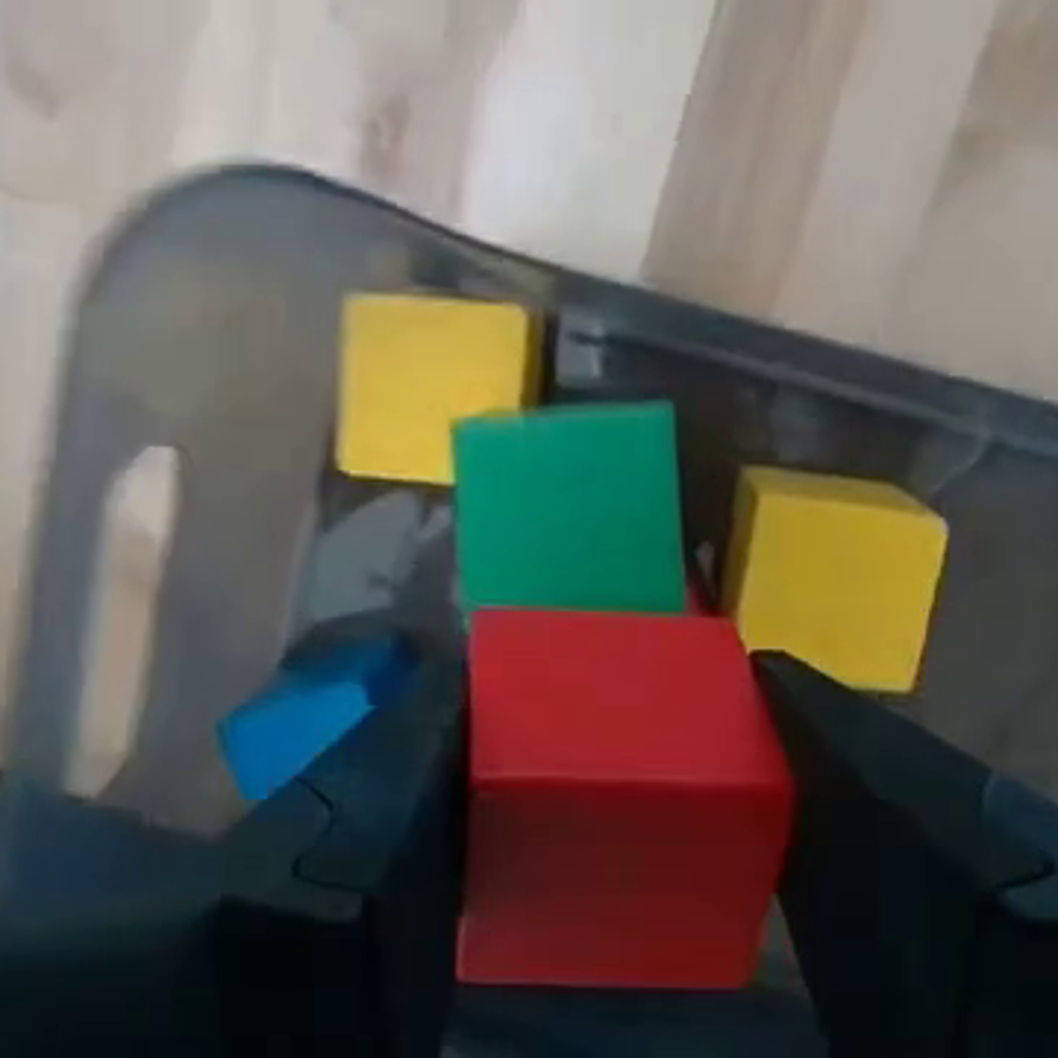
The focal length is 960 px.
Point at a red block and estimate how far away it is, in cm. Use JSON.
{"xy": [630, 777], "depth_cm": 8.5}
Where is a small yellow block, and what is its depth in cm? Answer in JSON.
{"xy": [439, 357], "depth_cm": 15.4}
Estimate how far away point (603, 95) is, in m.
0.174
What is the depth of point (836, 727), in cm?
8.2
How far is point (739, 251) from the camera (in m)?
0.177
